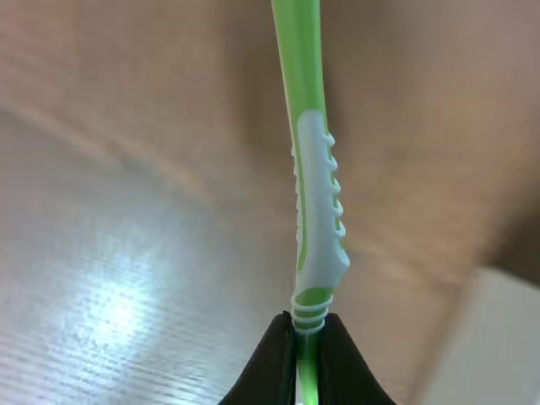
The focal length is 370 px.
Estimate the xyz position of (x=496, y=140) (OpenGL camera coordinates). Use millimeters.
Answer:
(165, 46, -253)

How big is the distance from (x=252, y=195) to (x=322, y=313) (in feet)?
0.480

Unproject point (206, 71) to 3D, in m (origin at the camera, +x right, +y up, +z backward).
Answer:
(-0.037, 0.077, -0.217)

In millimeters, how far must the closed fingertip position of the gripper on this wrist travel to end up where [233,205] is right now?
142

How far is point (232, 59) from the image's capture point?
218 millimetres

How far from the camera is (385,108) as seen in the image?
237 mm

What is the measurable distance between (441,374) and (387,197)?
0.444 ft

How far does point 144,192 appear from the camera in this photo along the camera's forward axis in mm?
221

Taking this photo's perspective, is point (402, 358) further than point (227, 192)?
Yes

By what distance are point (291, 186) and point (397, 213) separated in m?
0.078

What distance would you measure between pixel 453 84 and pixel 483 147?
51 millimetres

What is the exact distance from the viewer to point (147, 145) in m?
0.218

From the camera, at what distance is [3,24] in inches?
7.83

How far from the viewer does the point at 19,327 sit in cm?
22.1

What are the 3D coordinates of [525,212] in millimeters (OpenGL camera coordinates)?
(197, -7, -265)

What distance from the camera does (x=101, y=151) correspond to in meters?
0.214

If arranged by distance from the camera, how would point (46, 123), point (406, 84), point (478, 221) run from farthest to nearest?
point (478, 221) > point (406, 84) > point (46, 123)

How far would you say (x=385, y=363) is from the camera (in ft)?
0.866

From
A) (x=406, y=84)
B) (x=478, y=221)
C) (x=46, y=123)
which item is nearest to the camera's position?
(x=46, y=123)

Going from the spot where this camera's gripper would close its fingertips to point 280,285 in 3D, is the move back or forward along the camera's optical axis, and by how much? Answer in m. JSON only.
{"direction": "forward", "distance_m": 0.147}

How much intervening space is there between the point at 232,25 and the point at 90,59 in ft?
0.264

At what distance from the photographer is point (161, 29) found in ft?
0.690

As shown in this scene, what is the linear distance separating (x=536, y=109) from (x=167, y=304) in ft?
0.963

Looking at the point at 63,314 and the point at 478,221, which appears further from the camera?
the point at 478,221

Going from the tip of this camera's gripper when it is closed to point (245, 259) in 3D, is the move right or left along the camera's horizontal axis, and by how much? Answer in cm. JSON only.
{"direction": "left", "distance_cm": 2.2}

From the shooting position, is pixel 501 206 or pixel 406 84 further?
pixel 501 206

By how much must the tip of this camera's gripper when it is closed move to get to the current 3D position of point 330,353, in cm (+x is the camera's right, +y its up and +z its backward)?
(0.5, 0.4, 2.4)
